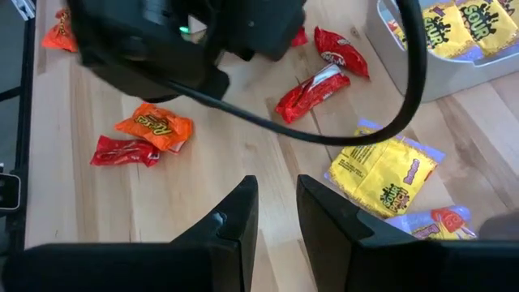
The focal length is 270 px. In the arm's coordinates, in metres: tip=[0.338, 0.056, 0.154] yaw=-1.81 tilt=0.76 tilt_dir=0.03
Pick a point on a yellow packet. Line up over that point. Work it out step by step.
Yellow packet: pixel (491, 25)
Where the gripper would land: (311, 222)
Error right in the picture ≈ 0.182 m
Error up in the picture ≈ 0.174 m
Picture right, in the arm's axes = (cos(yaw), sin(yaw)) = (cos(-1.81), sin(-1.81)) = (-0.237, -0.972)
Picture up, in the arm's axes = (-sin(yaw), cos(yaw)) = (0.972, -0.237)
Move = error right × picture right + error up × picture up = 0.182 × (-0.237, -0.972) + 0.174 × (0.972, -0.237) = (0.126, -0.218) m
Goal = tip + move = (0.338, 0.056) + (0.126, -0.218) = (0.464, -0.162) m
Length of the move = √(0.126² + (-0.218)²) = 0.252 m
Lined up to begin with (within 0.02 m)? 0.252 ≥ 0.02, so no
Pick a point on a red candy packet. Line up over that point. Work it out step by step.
Red candy packet: pixel (337, 52)
Where the gripper would land: (311, 222)
Error right in the picture ≈ 0.041 m
Error up in the picture ≈ 0.173 m
Picture right, in the arm's axes = (cos(yaw), sin(yaw)) = (cos(-1.81), sin(-1.81)) = (-0.237, -0.972)
Picture up, in the arm's axes = (-sin(yaw), cos(yaw)) = (0.972, -0.237)
Move = error right × picture right + error up × picture up = 0.041 × (-0.237, -0.972) + 0.173 × (0.972, -0.237) = (0.158, -0.081) m
Goal = tip + move = (0.338, 0.056) + (0.158, -0.081) = (0.496, -0.025) m
Length of the move = √(0.158² + (-0.081)²) = 0.178 m
Lined up to begin with (within 0.02 m)? 0.178 ≥ 0.02, so no
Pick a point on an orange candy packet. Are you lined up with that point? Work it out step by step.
Orange candy packet: pixel (154, 124)
Where the gripper would land: (311, 222)
Error right in the picture ≈ -0.164 m
Error up in the picture ≈ 0.105 m
Picture right, in the arm's axes = (cos(yaw), sin(yaw)) = (cos(-1.81), sin(-1.81)) = (-0.237, -0.972)
Picture up, in the arm's axes = (-sin(yaw), cos(yaw)) = (0.972, -0.237)
Move = error right × picture right + error up × picture up = -0.164 × (-0.237, -0.972) + 0.105 × (0.972, -0.237) = (0.141, 0.135) m
Goal = tip + move = (0.338, 0.056) + (0.141, 0.135) = (0.479, 0.191) m
Length of the move = √(0.141² + 0.135²) = 0.195 m
Lined up (within 0.02 m)? 0.195 ≥ 0.02, so no
